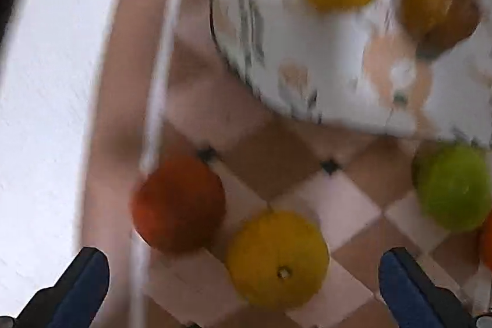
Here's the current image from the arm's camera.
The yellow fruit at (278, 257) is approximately 56 mm in width.
